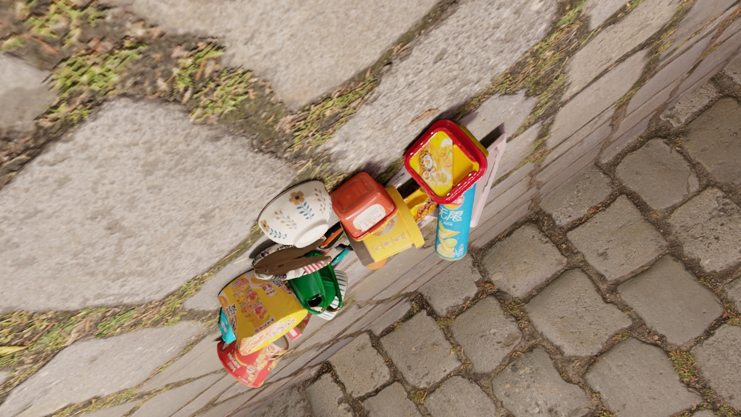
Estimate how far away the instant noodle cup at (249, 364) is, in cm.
120.1
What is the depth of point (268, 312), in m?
0.894
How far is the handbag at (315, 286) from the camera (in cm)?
105.0
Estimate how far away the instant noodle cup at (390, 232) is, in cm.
93.0
